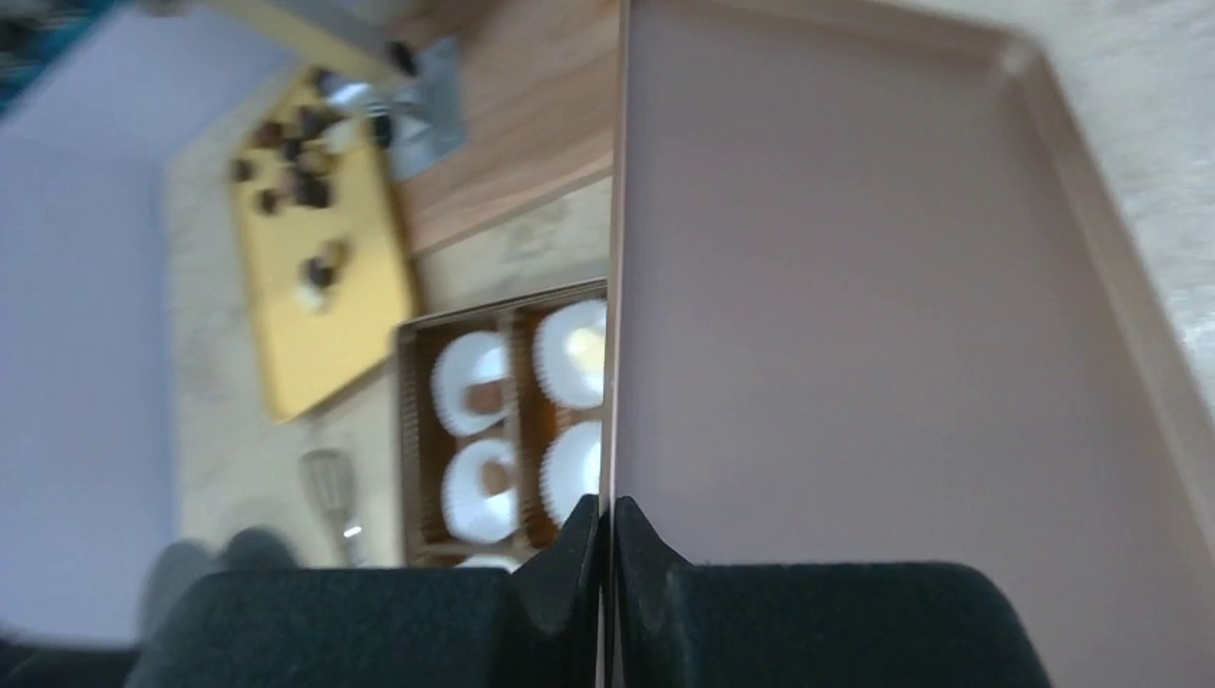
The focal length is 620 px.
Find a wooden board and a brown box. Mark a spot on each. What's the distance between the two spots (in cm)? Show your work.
Wooden board: at (538, 43), depth ≈ 45.1 cm
Brown box: at (538, 422), depth ≈ 41.1 cm
Offset across the image ≈ 27.1 cm
Depth offset = 45.1 − 41.1 = 4.0 cm
Straight-line distance = √(offset across the image² + depth offset²) = √(27.1² + 4.0²) = 27.4 cm
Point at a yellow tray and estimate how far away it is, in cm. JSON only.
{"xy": [323, 347], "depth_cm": 56.2}
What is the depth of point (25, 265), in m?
0.676
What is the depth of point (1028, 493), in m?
0.204
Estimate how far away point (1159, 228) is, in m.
0.269
